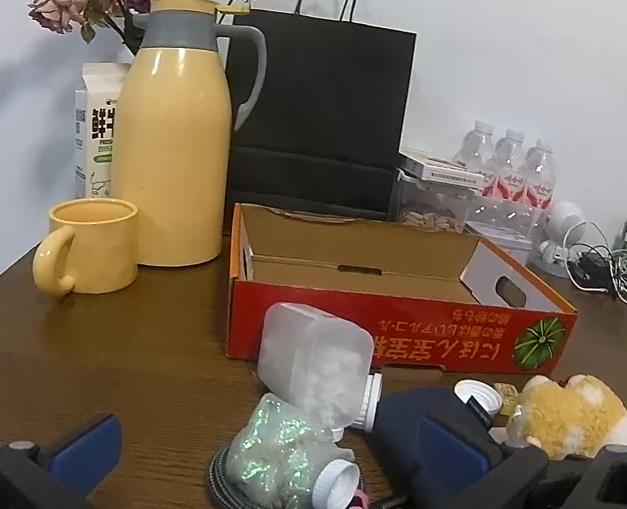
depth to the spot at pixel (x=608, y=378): 0.43 m
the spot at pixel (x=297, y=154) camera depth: 0.64 m
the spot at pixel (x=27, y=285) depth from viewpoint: 0.42 m
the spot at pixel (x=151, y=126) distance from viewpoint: 0.46 m
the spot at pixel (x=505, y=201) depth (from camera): 0.74 m
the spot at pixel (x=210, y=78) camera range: 0.48 m
